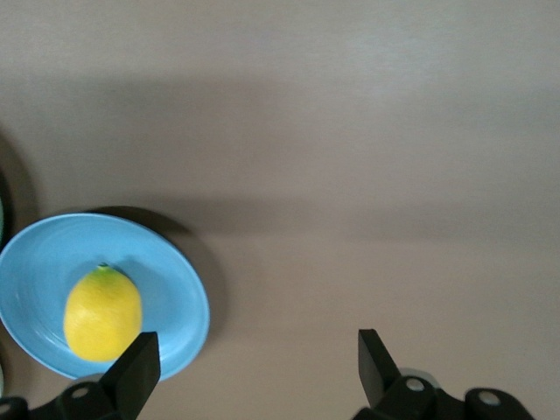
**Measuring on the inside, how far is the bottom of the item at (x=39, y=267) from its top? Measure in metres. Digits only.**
0.018

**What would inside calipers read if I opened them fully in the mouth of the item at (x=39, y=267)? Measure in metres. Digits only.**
0.184

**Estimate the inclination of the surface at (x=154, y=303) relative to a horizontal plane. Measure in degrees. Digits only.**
3

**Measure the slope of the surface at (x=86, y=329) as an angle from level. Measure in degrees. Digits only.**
8

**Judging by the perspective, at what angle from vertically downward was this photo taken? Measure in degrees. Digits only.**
21

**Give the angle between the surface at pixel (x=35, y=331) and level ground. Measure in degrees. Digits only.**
19

